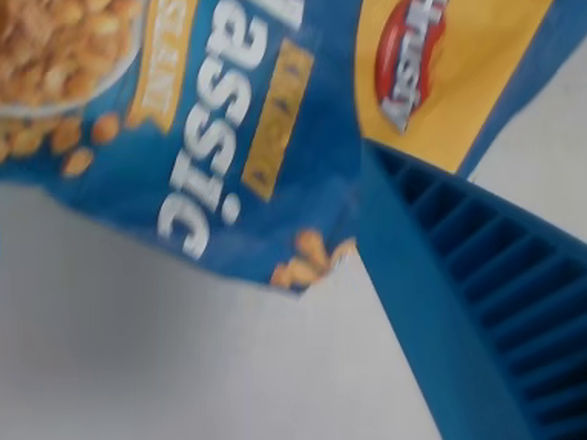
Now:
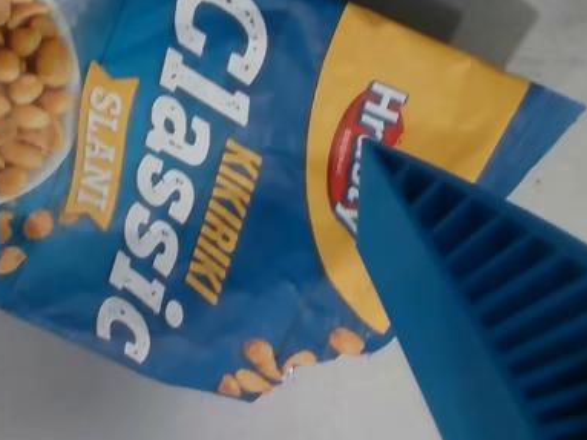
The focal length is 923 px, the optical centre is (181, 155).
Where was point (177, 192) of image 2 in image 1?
[234, 93]
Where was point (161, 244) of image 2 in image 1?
[219, 144]
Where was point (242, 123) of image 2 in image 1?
[297, 25]
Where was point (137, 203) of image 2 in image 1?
[197, 104]
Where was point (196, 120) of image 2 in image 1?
[255, 22]
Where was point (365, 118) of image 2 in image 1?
[411, 17]
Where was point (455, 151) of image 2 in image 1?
[493, 47]
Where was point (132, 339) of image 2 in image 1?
[191, 234]
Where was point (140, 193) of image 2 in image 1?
[200, 95]
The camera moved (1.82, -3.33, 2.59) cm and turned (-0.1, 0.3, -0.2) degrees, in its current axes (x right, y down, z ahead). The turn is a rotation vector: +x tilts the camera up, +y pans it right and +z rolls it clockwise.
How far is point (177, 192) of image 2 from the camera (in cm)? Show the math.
In image 1: (234, 93)
Lens distortion: small
Without the rotation = (234, 93) rotated by (0.1, -0.3, 0.2) degrees = (229, 92)
Shift in y = 92 − 192 = -100 px
Pixels from centre = 92 − 155 = -63 px
Depth = (focal length × move down − pixels from centre × move ahead) ÷ shift = (923 × (-3.33) − (-63) × 2.59) ÷ (-100) = (-3073.59 − (-163.17)) ÷ (-100) = -2910.42 ÷ (-100) = 29.1 cm
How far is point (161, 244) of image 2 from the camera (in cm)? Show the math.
In image 1: (219, 144)
Lens distortion: small
Without the rotation = (219, 144) rotated by (0.1, -0.3, 0.2) degrees = (214, 143)
Shift in y = 143 − 244 = -101 px
Pixels from centre = 143 − 155 = -12 px
Depth = (focal length × move down − pixels from centre × move ahead) ÷ shift = (923 × (-3.33) − (-12) × 2.59) ÷ (-101) = (-3073.59 − (-31.08)) ÷ (-101) = -3042.51 ÷ (-101) = 30.1 cm
